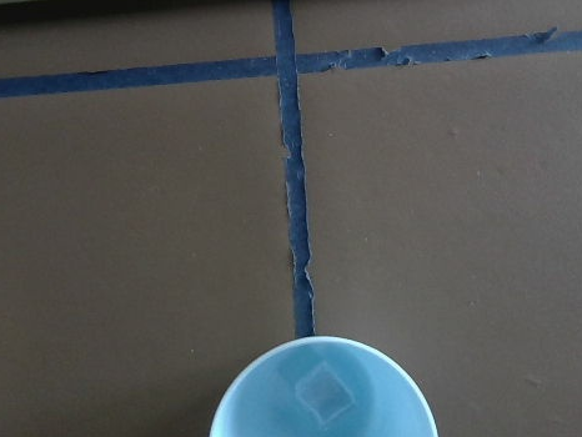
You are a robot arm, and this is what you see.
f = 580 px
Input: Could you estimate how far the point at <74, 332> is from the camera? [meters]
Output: 0.282 meters.
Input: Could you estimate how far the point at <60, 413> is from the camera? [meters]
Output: 0.279 meters.
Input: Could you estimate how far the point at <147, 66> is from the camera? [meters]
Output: 0.290 meters.
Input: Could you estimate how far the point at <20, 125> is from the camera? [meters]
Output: 0.291 meters.
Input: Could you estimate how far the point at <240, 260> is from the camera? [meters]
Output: 0.281 meters.
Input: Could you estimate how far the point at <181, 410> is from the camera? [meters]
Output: 0.276 meters.
